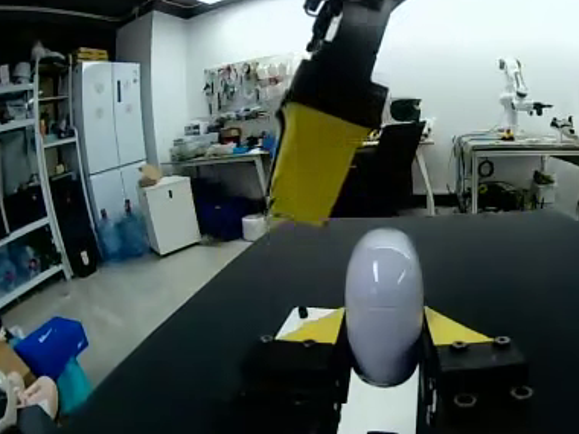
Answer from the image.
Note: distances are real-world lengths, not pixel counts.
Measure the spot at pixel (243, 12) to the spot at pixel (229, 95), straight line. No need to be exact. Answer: 1.0 metres
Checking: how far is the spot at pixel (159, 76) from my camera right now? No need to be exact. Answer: 3.3 metres
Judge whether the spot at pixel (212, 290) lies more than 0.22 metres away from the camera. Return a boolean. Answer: true
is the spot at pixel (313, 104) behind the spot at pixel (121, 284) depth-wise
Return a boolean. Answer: false
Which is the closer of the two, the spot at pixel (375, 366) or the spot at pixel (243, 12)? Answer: the spot at pixel (375, 366)
